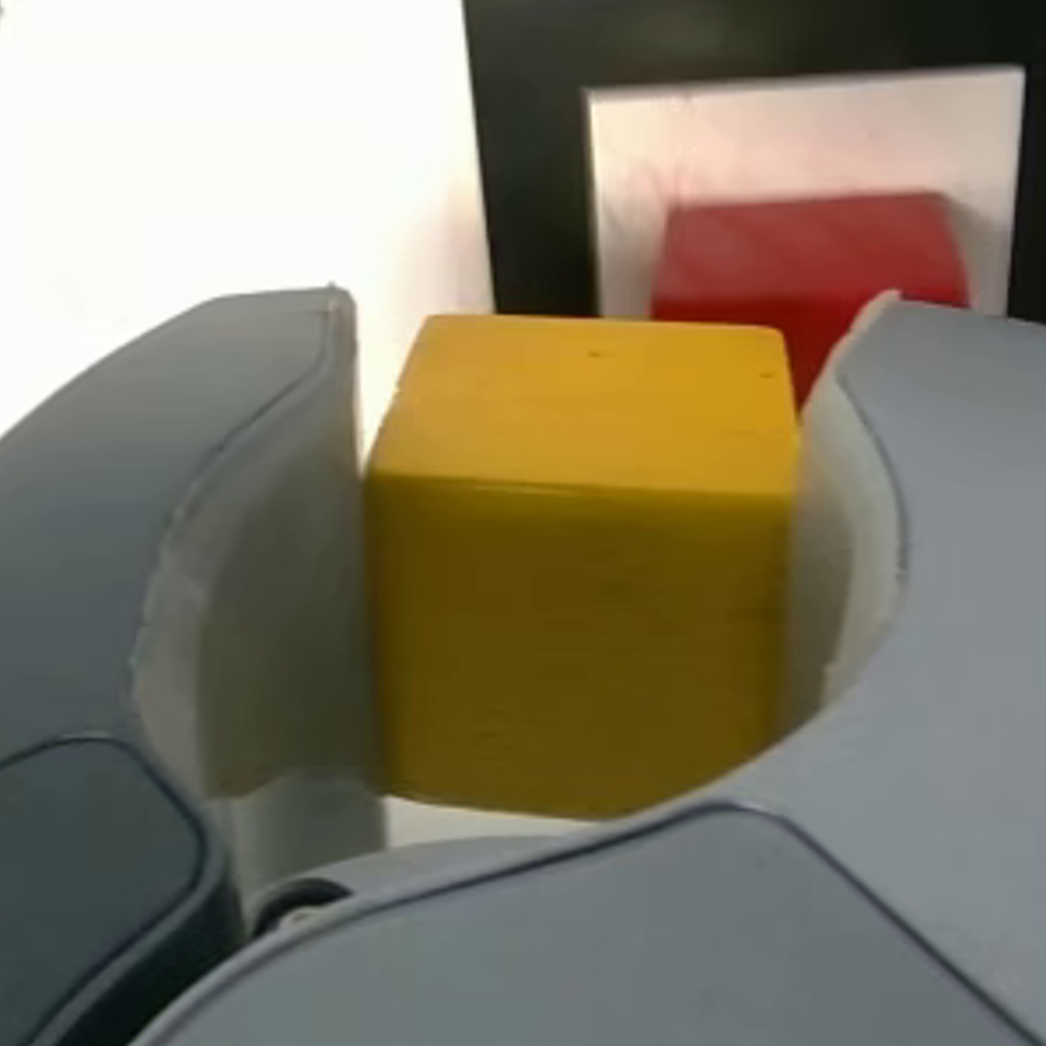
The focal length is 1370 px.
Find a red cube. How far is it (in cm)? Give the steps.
Pixel: (795, 267)
Edge pixels: (652, 309), (966, 288)
Size in the image = sqrt((966 - 652)^2 + (309 - 288)^2) = 315 px
Actual size: about 4.0 cm
Depth = focal length * actual size / size in the image = 1370 * 4.0 / 315 = 17.4 cm
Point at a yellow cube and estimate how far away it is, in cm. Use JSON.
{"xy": [540, 533], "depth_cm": 12.1}
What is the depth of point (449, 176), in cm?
22.2
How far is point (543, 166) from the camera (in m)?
0.217
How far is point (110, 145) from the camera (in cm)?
23.4
